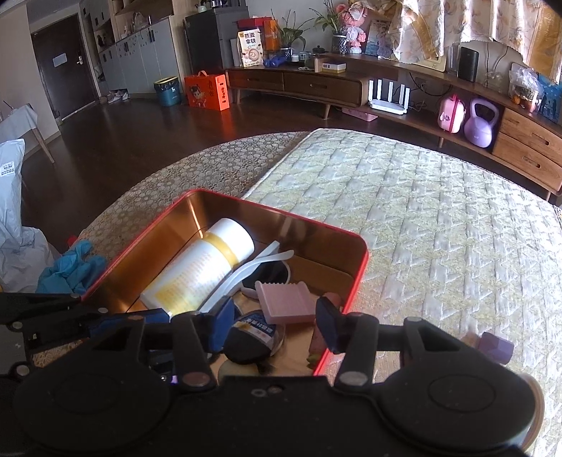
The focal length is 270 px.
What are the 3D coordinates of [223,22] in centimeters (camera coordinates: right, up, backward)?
(-44.7, 165.8, -163.5)

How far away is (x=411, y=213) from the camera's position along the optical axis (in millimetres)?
305

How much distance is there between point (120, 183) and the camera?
1.420 metres

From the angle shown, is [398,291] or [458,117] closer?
[398,291]

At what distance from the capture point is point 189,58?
2.122 m

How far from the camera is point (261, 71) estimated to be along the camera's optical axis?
1715 millimetres

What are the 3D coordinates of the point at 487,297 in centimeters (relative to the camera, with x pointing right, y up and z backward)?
(21.5, -6.8, -20.9)

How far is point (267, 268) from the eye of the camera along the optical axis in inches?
9.34

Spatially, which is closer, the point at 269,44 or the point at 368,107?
the point at 368,107

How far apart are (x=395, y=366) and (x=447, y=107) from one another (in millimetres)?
1474

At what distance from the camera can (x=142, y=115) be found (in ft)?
7.737

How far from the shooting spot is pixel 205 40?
1.791m

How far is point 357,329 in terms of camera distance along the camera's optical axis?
81 millimetres

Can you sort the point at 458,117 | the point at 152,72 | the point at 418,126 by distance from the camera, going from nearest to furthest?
1. the point at 458,117
2. the point at 418,126
3. the point at 152,72

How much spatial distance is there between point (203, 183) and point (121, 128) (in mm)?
2525

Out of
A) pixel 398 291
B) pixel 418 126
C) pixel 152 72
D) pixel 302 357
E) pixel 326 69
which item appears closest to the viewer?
pixel 302 357

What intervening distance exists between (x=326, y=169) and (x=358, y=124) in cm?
146.4

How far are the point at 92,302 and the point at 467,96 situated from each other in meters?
1.700

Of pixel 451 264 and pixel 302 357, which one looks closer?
pixel 302 357

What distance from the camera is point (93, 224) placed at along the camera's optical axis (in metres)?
0.346

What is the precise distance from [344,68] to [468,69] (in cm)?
80.2

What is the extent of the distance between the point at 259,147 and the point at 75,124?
169.13 inches

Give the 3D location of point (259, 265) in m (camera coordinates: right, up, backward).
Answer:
(-0.019, -0.033, -0.232)
